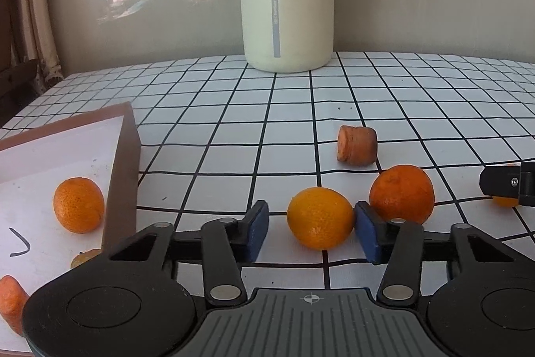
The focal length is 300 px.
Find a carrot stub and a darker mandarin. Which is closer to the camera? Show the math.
Carrot stub: pixel (358, 144), depth ≈ 20.5 cm
Darker mandarin: pixel (402, 193), depth ≈ 15.0 cm
Depths: 15.0 < 20.5
Closer: darker mandarin
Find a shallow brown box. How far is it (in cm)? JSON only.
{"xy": [119, 164], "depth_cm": 15.7}
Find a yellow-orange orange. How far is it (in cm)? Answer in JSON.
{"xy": [320, 217], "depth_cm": 13.5}
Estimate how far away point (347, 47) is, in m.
0.506
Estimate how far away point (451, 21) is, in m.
0.482
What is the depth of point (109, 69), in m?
0.466
